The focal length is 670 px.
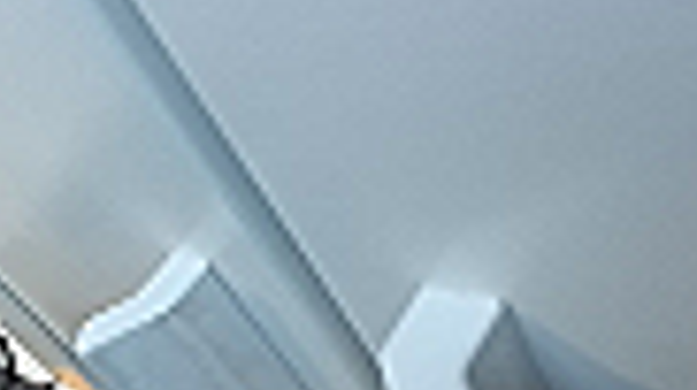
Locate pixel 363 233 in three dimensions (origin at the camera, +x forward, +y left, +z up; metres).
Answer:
(0.104, -0.002, -0.006)

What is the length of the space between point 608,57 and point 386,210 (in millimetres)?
41

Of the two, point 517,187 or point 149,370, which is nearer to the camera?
point 517,187

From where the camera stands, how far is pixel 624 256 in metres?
0.077

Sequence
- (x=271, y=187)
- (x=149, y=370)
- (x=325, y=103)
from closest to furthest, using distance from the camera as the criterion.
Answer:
(x=325, y=103) → (x=271, y=187) → (x=149, y=370)

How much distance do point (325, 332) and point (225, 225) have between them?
3.0 cm

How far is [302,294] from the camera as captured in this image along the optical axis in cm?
12.7

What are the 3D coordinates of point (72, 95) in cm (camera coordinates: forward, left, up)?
(12.8, 5.4, 2.0)

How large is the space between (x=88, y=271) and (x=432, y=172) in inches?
6.70

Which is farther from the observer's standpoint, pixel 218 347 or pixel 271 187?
pixel 218 347

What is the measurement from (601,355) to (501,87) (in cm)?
4.2

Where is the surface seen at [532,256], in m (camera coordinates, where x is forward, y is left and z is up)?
(0.086, -0.023, -0.008)

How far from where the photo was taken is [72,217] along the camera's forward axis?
189 mm

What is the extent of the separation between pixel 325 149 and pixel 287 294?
0.043 m

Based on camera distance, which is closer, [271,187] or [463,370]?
[463,370]

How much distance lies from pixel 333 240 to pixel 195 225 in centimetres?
3.8

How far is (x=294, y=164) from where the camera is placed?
0.101 meters

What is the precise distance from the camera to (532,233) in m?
0.083

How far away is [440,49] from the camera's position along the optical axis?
0.073 meters

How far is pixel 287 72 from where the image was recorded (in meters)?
0.089

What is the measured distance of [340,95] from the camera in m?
0.086

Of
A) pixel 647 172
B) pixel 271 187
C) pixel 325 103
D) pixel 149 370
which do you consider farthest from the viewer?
pixel 149 370

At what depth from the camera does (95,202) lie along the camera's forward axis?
0.166 metres
